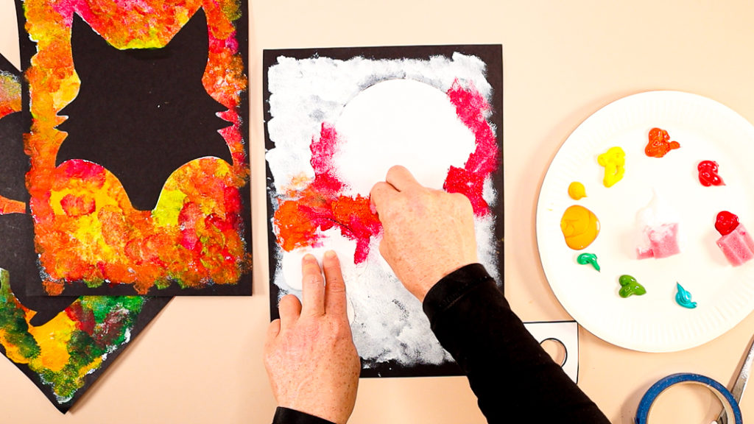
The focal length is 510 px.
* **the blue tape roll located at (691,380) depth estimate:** 52 centimeters
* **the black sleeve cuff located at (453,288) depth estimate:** 40 centimeters
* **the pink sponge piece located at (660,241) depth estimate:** 51 centimeters
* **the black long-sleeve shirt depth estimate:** 38 centimeters
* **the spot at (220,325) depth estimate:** 53 centimeters
